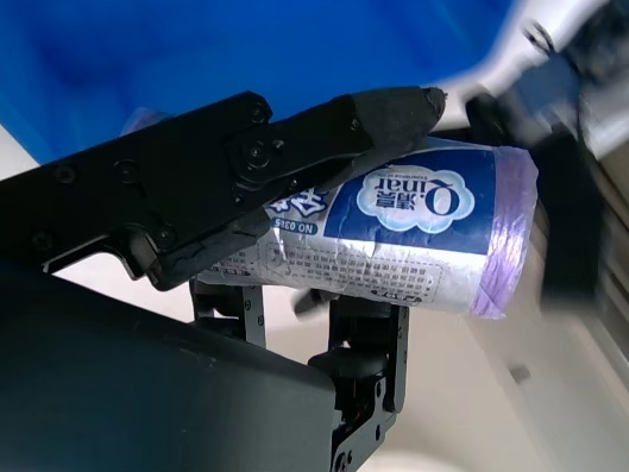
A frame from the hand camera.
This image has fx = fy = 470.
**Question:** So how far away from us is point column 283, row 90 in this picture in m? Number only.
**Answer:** 0.267

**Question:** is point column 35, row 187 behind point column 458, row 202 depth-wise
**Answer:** no

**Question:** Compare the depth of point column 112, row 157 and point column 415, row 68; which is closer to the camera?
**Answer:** point column 112, row 157

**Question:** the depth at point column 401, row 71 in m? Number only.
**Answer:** 0.282

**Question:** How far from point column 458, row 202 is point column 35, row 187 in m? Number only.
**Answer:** 0.076

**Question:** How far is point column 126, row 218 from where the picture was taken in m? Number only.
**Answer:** 0.070

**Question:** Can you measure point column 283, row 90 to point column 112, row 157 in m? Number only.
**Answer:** 0.209

